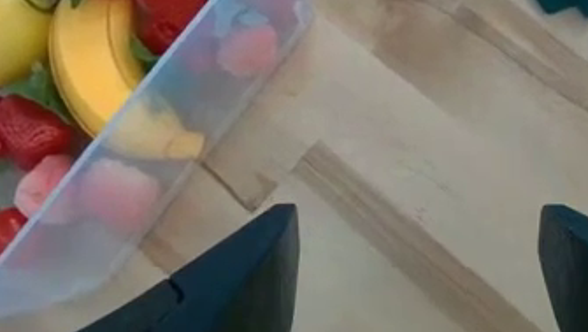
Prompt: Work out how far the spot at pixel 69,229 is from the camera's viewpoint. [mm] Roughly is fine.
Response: 208 mm.

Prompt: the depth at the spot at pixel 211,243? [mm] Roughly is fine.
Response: It's roughly 257 mm from the lens.

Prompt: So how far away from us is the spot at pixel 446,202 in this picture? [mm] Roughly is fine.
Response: About 234 mm.

